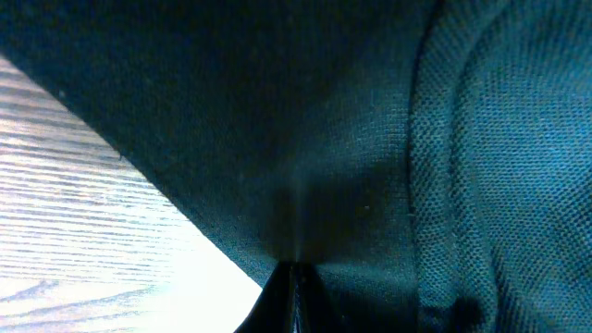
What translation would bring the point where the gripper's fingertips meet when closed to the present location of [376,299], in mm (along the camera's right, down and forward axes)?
(28, 11, 7)

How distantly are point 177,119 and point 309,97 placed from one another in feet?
0.098

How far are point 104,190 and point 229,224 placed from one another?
0.032 meters

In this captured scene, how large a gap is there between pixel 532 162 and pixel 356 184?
0.043m

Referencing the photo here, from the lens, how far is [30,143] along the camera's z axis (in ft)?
0.205

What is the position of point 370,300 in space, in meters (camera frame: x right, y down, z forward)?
(0.025, 0.046, 0.103)

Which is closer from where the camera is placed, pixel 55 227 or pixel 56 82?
pixel 56 82

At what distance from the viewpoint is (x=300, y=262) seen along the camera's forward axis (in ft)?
0.292

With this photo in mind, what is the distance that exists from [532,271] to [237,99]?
3.98 inches

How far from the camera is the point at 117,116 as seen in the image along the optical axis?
6.3 centimetres

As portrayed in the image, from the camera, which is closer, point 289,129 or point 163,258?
point 289,129

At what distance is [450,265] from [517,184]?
3.0 cm

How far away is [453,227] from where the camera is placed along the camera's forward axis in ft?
0.272

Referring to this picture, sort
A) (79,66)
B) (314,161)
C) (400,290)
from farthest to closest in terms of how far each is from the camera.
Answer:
(400,290) → (314,161) → (79,66)

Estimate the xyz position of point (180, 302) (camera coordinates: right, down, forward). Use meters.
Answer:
(-0.044, 0.050, 0.112)

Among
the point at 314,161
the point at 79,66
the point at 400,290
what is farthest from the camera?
the point at 400,290

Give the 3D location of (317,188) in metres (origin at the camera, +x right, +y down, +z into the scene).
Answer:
(0.005, 0.006, 0.081)

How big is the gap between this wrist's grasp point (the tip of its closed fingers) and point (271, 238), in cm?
1.6

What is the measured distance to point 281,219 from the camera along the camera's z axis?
3.38 inches

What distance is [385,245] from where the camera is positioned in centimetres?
8.7

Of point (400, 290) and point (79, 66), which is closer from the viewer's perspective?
point (79, 66)

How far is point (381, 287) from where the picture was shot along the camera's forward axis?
0.099 metres

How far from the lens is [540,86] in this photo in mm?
64

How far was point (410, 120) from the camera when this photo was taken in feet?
0.224

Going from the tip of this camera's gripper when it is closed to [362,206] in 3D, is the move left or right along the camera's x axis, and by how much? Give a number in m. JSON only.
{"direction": "right", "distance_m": 0.019}

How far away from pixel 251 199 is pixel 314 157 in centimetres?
2.1
